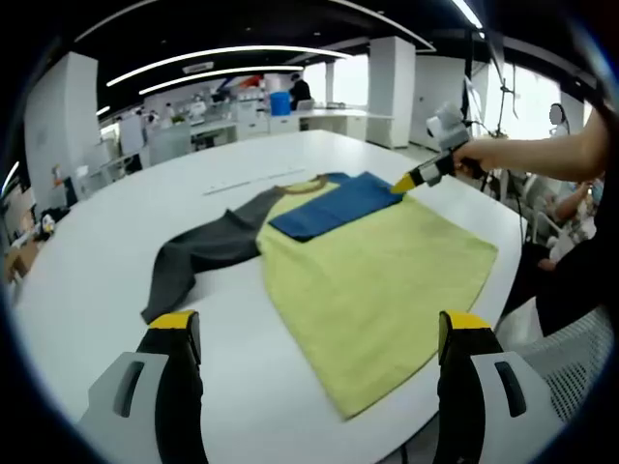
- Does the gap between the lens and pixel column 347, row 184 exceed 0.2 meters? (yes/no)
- Yes
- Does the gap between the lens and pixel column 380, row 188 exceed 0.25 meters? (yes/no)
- Yes
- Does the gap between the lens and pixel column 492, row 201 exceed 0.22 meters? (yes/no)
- Yes
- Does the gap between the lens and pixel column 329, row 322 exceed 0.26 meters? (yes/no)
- No
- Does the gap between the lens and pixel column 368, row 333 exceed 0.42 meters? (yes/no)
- No
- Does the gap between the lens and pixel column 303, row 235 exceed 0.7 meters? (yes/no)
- No
